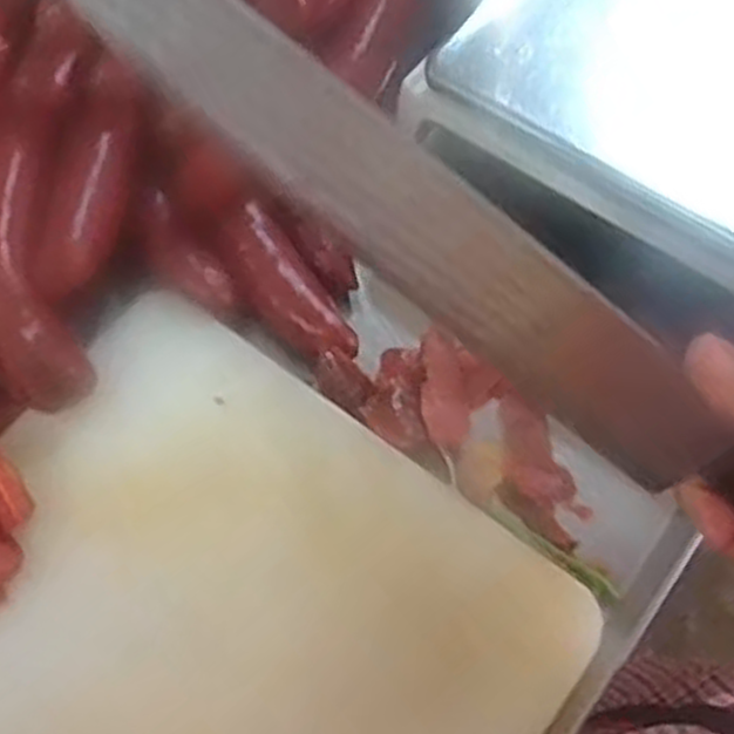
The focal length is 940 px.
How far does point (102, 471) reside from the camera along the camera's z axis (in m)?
0.480

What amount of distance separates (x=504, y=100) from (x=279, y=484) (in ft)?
0.727

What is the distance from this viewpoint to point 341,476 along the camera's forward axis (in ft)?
1.544

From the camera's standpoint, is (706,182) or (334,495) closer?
(334,495)

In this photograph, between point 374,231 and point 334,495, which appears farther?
point 334,495

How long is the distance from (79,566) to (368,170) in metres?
0.281

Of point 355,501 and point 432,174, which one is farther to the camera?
point 355,501

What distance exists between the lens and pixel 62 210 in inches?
19.46

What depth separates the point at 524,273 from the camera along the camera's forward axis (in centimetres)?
27.6

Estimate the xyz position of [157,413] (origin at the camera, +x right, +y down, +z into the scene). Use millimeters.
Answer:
(-103, 23, 492)

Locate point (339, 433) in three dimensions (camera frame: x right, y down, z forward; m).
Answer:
(-0.011, 0.033, 0.477)

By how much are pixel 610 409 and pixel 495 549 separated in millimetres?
168

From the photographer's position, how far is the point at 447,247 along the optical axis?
0.902 feet

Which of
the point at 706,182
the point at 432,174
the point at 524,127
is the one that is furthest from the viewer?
the point at 706,182

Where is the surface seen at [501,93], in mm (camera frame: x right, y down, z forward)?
(69, -137, 460)

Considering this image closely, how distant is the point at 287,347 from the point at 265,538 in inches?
4.06

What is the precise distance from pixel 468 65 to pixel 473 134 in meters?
0.035

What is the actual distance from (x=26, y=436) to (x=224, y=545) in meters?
0.114

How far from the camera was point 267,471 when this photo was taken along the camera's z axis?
47.6cm

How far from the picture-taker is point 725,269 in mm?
433

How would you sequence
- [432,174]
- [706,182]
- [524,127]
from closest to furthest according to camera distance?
[432,174]
[524,127]
[706,182]

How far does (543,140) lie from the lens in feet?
1.501

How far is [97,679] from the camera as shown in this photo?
446 mm
